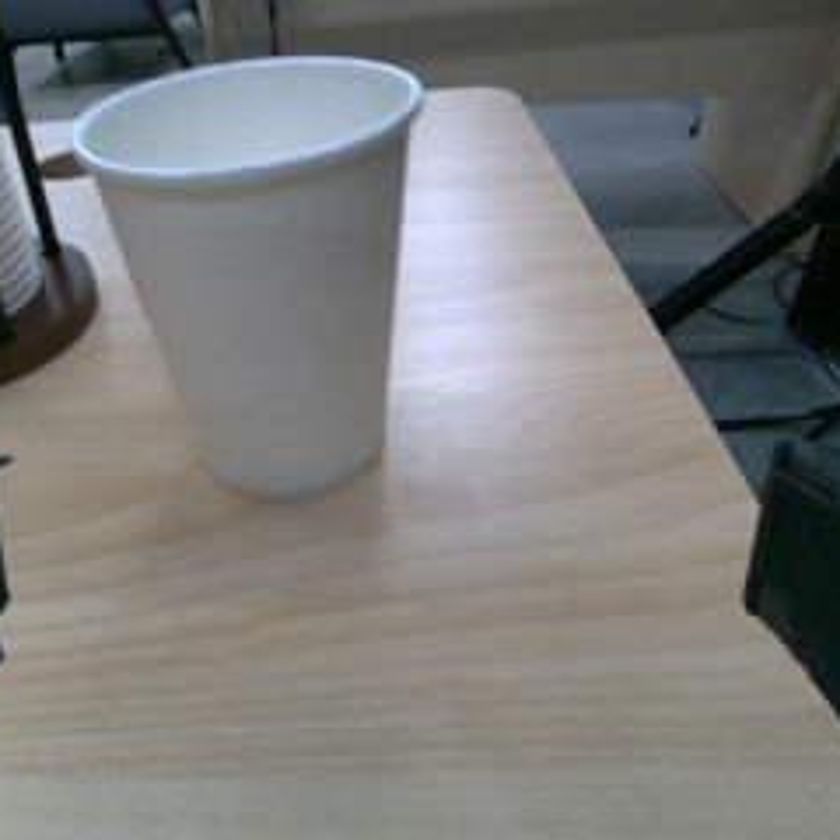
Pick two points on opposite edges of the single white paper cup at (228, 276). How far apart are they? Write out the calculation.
Real size ≈ 10.5 cm
Opposite edges: (207, 467), (253, 60)
Size in the image = sqrt((253 - 207)^2 + (467 - 60)^2) = 410 px
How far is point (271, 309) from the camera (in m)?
0.157
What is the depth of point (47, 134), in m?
0.469
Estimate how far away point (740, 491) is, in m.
0.187
